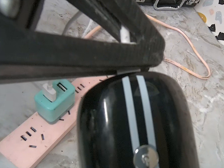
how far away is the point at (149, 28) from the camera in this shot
Roughly 8.2 cm

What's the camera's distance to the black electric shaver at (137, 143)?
Roughly 6.9 cm

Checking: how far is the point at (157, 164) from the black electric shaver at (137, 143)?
Roughly 1.1 cm

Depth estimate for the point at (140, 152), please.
Roughly 6.8 cm

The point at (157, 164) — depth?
Roughly 6.7 cm

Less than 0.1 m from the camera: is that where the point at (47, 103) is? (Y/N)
N

